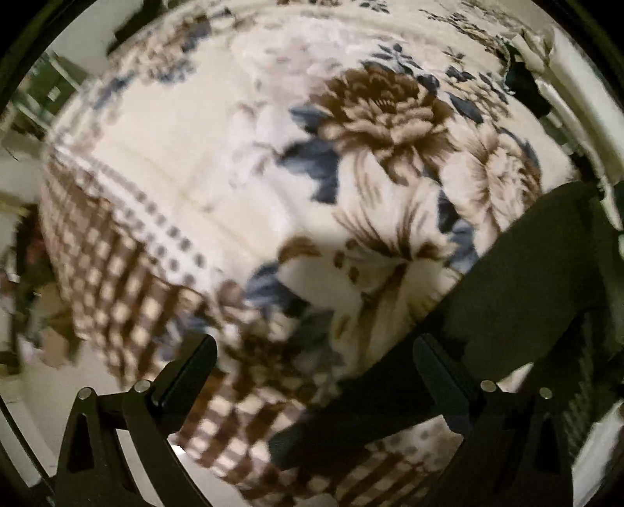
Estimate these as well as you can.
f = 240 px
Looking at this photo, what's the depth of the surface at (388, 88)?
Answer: 180 mm
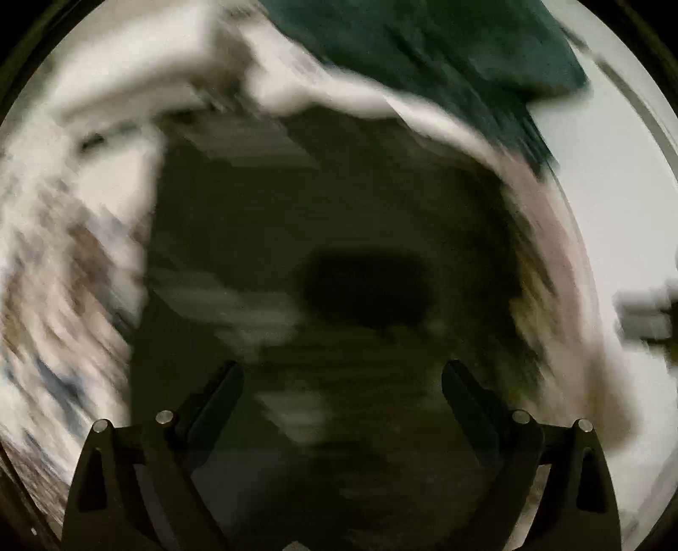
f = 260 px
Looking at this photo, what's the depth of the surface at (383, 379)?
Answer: 237 mm
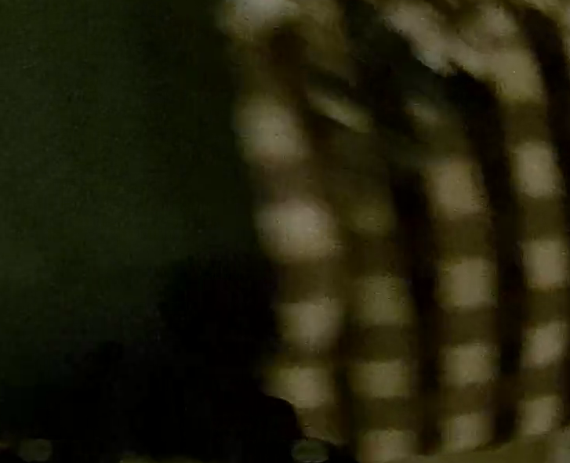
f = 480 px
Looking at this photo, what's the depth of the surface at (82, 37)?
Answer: 150 mm
